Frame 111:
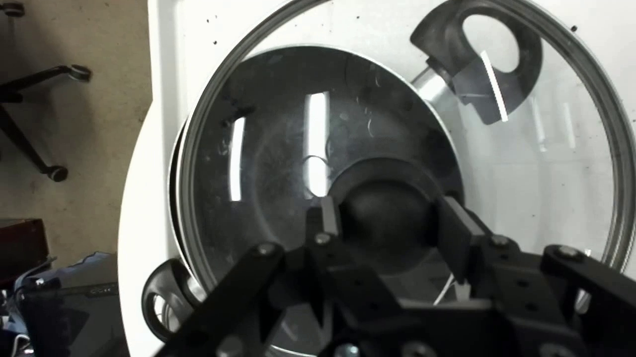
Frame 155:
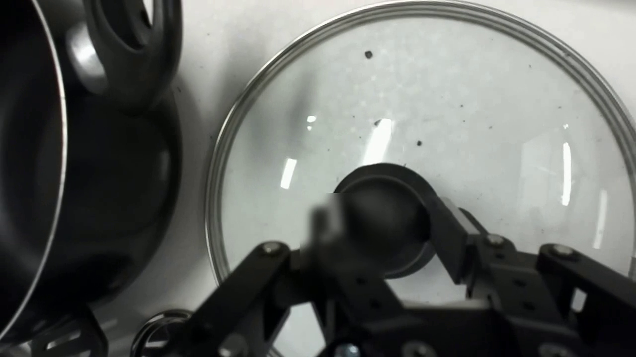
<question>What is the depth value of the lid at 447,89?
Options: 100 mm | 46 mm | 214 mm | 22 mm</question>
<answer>214 mm</answer>
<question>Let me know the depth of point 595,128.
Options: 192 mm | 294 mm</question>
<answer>192 mm</answer>
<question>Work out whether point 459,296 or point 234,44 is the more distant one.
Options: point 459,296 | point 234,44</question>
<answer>point 234,44</answer>
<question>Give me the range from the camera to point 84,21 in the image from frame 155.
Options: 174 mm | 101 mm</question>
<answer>174 mm</answer>
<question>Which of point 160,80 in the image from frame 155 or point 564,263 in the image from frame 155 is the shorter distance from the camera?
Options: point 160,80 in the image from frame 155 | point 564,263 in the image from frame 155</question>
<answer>point 564,263 in the image from frame 155</answer>
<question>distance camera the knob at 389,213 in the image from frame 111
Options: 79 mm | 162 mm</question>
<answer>162 mm</answer>
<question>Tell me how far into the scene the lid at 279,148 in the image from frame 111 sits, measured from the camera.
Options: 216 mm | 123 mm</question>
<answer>216 mm</answer>
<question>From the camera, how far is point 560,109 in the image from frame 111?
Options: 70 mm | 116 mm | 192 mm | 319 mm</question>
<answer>319 mm</answer>
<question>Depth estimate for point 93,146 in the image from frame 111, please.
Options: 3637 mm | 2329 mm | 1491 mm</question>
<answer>1491 mm</answer>
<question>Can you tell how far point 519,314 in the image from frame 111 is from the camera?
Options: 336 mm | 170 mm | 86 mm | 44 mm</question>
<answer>86 mm</answer>
